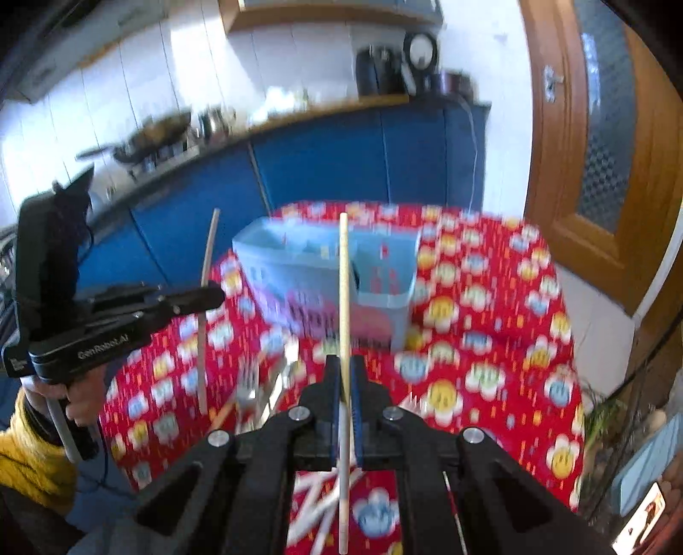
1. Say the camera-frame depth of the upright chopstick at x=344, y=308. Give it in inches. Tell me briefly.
Somewhere near 5.3 inches.
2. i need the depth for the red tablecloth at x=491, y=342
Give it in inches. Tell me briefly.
Approximately 10.4 inches.
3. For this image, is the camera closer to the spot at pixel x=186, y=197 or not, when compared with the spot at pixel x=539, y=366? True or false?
false
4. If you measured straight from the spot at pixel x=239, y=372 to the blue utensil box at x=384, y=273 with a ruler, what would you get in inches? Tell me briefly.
The distance is about 7.7 inches.
